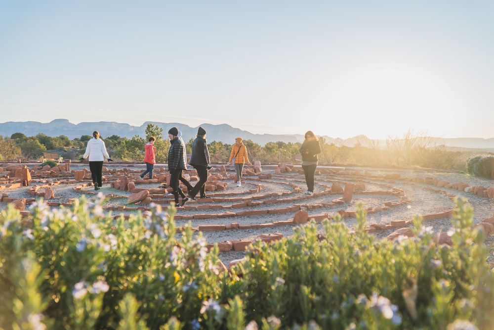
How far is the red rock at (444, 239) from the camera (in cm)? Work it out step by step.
Opposite edges: (438, 241), (451, 241)
Actual size ≈ 20.4 cm
Size in pixels = 451 − 438 = 13 px
Focal length ≈ 310 px
Depth = focal length × actual size / size in pixels = 310 × 20.4 / 13 = 486.5 cm
